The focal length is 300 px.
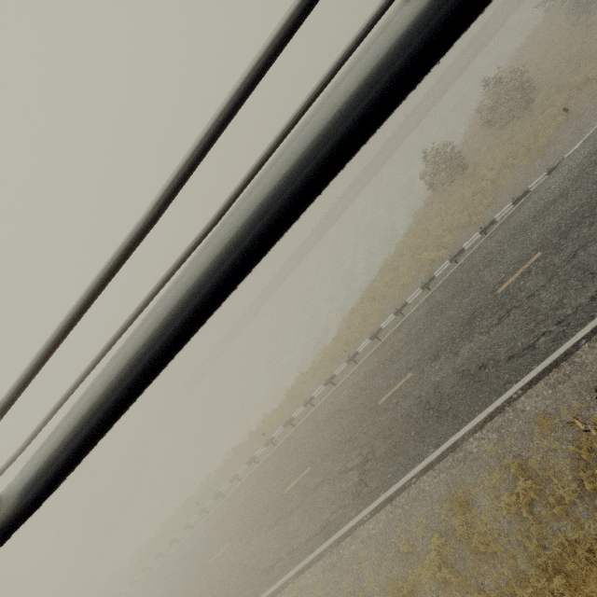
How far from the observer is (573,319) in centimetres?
1000

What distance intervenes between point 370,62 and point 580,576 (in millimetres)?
11504

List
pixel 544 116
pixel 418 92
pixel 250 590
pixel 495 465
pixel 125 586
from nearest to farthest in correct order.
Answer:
pixel 495 465
pixel 250 590
pixel 544 116
pixel 125 586
pixel 418 92

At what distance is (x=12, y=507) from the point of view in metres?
0.58

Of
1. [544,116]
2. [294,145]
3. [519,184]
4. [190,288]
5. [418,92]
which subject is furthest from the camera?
[418,92]

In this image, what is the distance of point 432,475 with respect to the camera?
10836mm

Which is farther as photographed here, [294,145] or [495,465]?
[495,465]

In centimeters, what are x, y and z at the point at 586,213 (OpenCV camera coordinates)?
(1137, -337, 1180)

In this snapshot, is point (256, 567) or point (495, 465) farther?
point (256, 567)

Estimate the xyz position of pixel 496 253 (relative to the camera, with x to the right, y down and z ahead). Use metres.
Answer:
(9.54, -2.18, 14.36)

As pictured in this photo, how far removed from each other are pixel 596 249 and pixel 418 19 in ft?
48.7

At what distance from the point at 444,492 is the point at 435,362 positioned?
5.06 meters

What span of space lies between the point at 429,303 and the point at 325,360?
8865 millimetres

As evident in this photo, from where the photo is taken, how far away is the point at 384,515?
11375 mm

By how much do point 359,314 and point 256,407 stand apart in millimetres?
14070

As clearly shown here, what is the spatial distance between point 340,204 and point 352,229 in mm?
9343

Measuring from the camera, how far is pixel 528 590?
732 centimetres

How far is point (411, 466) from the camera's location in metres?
11.5

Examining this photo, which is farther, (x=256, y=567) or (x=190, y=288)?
(x=256, y=567)

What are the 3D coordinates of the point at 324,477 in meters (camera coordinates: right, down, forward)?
(1.26, 8.79, 14.69)

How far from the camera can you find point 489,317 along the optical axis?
1253 cm
